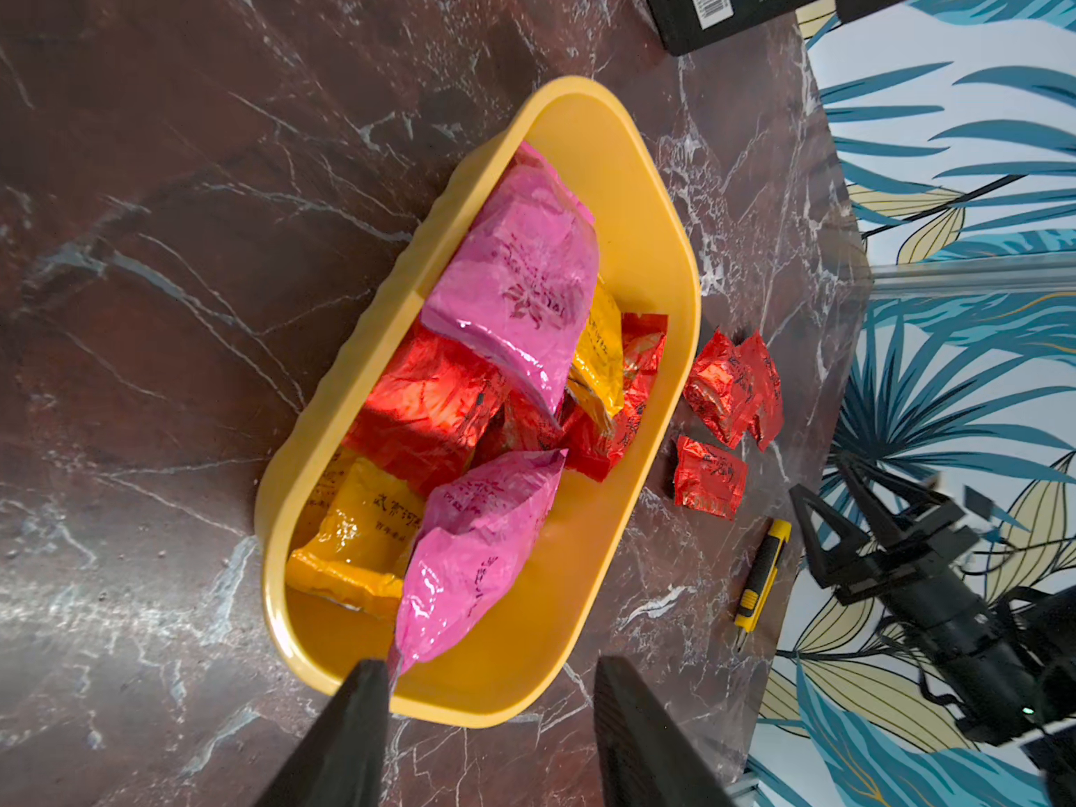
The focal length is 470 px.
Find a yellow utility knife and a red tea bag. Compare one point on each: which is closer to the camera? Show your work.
Yellow utility knife: pixel (772, 548), depth ≈ 54.8 cm
Red tea bag: pixel (711, 473), depth ≈ 39.9 cm
Depths: 39.9 < 54.8
Answer: red tea bag
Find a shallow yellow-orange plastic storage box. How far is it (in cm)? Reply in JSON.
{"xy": [475, 687], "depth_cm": 20.7}
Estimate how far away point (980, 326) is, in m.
0.663
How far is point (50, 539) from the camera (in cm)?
15.3
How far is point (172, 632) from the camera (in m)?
0.178
